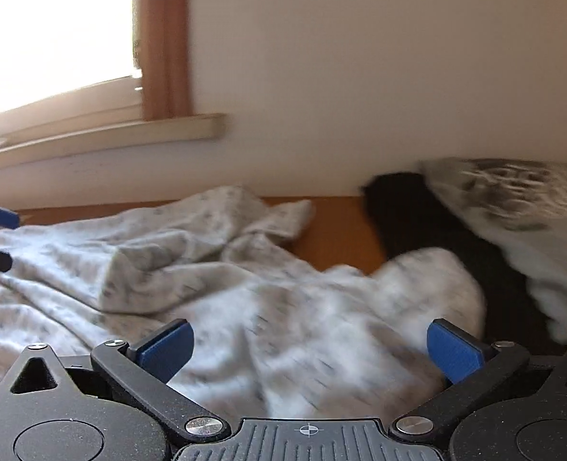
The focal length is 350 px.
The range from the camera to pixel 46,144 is 0.43m.
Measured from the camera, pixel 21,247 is 0.33m away.
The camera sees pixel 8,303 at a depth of 0.21m.
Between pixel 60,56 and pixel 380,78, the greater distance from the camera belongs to pixel 60,56.
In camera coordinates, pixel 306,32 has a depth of 0.39m.
